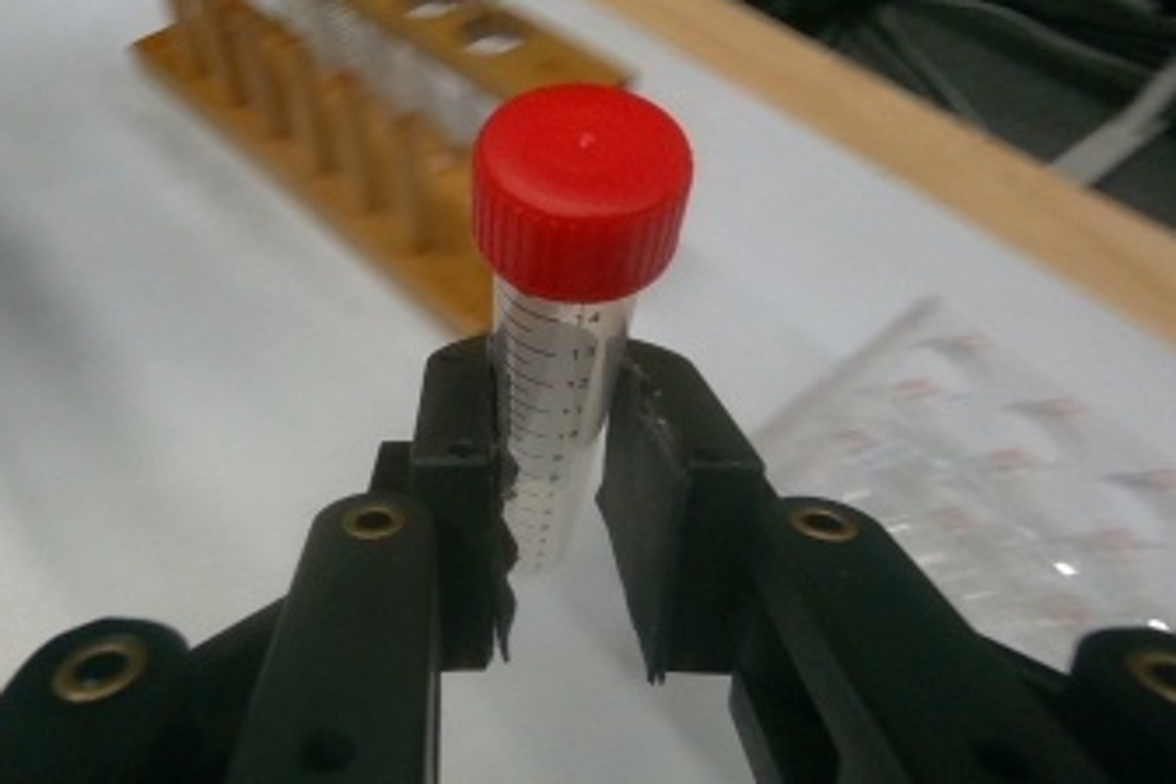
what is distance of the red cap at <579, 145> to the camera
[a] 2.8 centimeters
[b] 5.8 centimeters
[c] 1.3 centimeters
b
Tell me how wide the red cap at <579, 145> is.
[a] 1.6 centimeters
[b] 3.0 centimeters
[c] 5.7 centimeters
a
